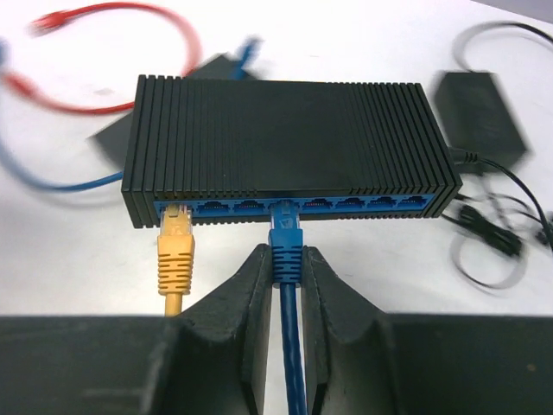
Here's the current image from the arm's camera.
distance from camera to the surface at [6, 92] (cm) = 38.9
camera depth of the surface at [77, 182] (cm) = 33.9
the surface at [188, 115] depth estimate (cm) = 15.7
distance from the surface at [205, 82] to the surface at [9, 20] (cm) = 42.5
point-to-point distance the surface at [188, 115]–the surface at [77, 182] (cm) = 23.1
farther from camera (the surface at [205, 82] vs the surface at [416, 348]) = surface at [205, 82]
